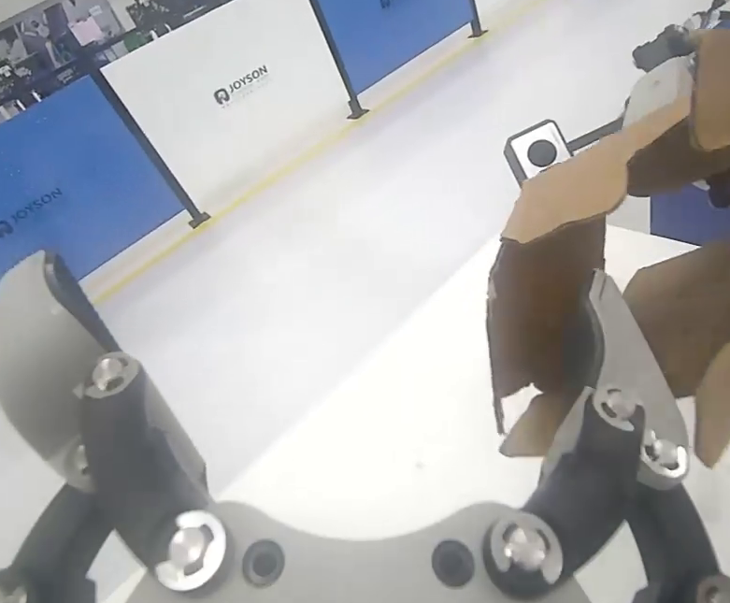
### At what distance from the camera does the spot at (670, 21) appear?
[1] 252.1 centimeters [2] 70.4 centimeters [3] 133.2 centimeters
[1] 252.1 centimeters

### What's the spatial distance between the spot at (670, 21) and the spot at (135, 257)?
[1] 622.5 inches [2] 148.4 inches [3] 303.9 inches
[2] 148.4 inches

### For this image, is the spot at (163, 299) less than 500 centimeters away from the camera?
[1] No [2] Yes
[2] Yes

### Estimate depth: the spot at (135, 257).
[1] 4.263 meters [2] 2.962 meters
[2] 2.962 meters

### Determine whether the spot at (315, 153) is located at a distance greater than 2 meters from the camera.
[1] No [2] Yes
[2] Yes

